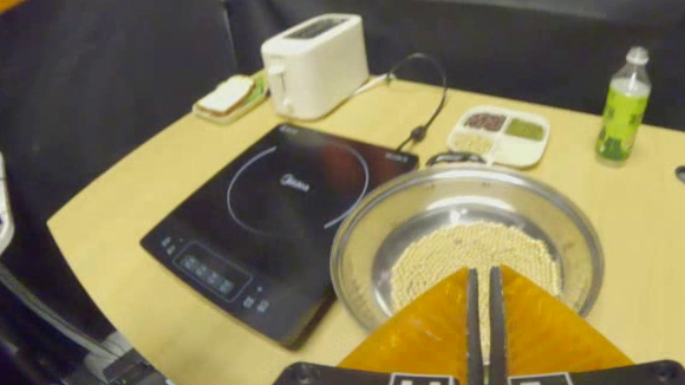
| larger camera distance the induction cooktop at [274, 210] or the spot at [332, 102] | spot at [332, 102] |
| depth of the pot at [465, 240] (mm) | 436 |
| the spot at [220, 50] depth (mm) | 1076 |
